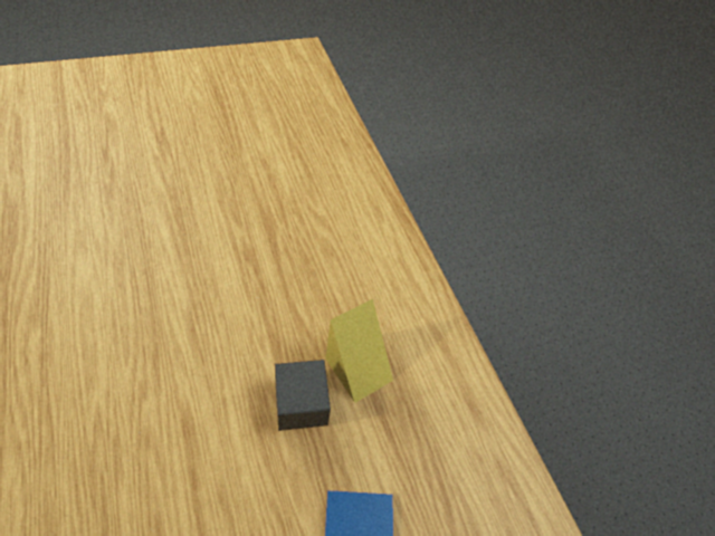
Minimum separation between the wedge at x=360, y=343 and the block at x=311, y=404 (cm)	1.2
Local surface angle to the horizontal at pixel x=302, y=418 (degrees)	89
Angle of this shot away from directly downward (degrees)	37
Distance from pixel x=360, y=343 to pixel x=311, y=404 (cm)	6.8
